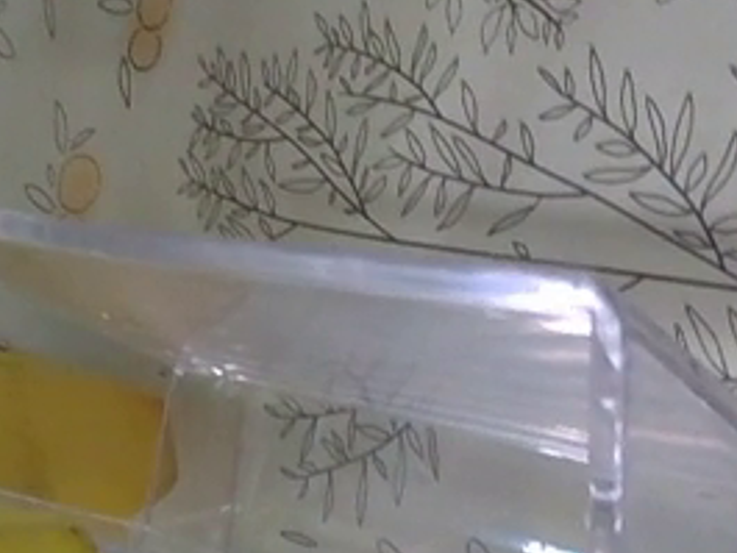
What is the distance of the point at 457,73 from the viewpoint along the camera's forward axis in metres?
0.16

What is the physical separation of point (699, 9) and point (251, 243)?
0.265 feet

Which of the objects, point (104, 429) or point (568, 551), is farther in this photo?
point (104, 429)

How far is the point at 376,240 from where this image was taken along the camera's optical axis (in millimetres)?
164

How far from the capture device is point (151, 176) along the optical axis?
201 millimetres

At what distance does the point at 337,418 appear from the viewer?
6.54 inches

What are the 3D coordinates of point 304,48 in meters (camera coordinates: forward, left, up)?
(0.177, 0.010, 0.036)

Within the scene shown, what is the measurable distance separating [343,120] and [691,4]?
5.9 cm

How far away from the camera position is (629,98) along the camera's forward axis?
0.448 ft

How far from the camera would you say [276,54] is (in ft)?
0.60

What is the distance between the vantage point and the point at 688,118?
131 millimetres

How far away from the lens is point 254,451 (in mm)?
177

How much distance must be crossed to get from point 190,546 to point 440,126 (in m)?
0.08

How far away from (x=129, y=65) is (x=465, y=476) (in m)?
0.10

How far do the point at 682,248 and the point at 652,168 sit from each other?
0.037 feet

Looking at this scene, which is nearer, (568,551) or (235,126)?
(568,551)

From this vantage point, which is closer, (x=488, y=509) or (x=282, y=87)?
(x=488, y=509)

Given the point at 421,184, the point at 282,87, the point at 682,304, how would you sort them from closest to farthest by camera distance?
the point at 682,304 < the point at 421,184 < the point at 282,87

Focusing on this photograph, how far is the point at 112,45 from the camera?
211 millimetres

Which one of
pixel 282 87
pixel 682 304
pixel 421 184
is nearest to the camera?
pixel 682 304

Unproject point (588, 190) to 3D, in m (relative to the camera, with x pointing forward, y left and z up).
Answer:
(0.140, -0.029, 0.011)

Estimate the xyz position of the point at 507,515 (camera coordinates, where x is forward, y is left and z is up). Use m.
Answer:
(0.145, -0.019, -0.032)
